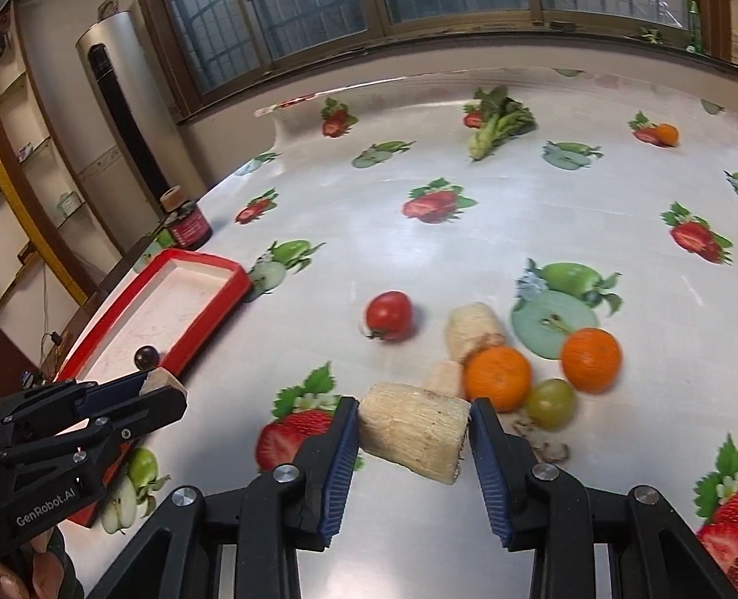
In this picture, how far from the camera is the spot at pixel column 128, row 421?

12.9 cm

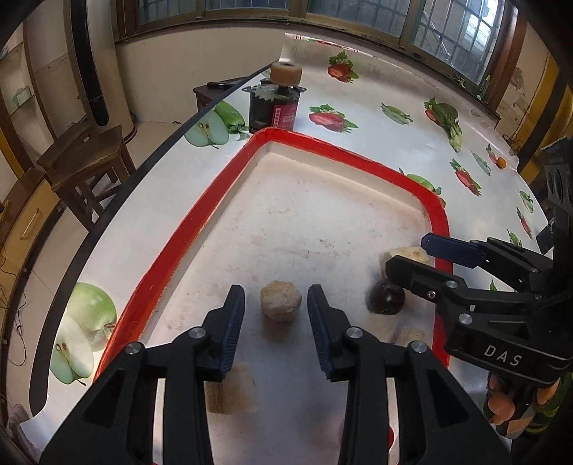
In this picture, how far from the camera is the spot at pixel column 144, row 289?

11.2 cm

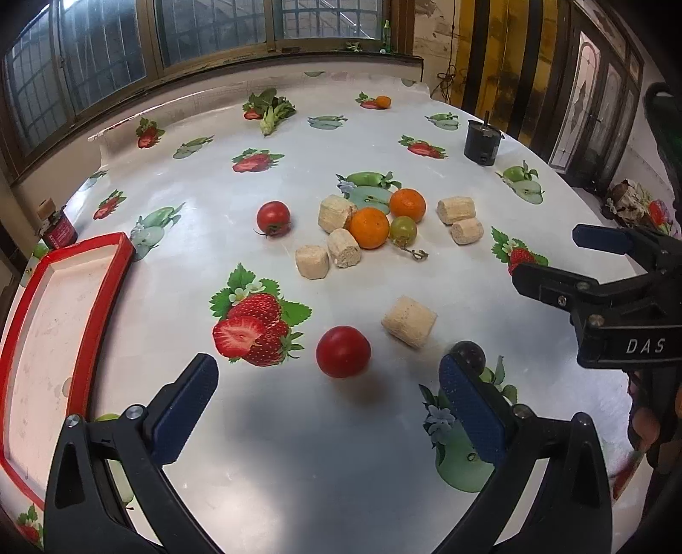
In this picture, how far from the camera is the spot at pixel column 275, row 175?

31.1 cm

